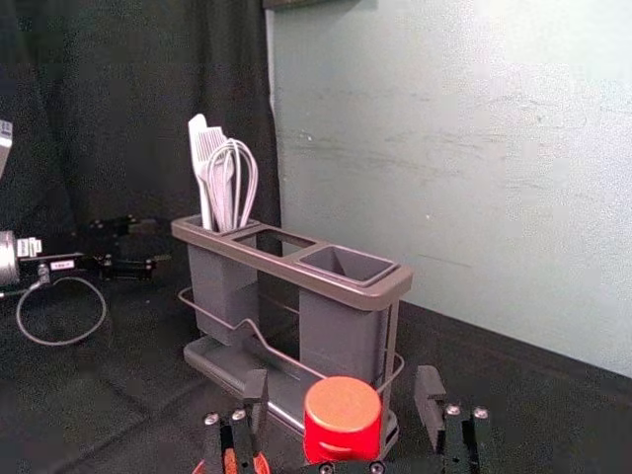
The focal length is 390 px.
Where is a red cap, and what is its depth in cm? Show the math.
Pixel: (343, 405)
Endpoints: (304, 419), (380, 419)
Span in the image = 380 - 304 = 76 px
Physical span ≈ 3.0 cm
Depth = focal length · physical span / span in the image = 390 · 3.0 / 76 = 15.4 cm
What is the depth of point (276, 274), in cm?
29.6
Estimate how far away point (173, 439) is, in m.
0.33
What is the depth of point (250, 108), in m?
0.96
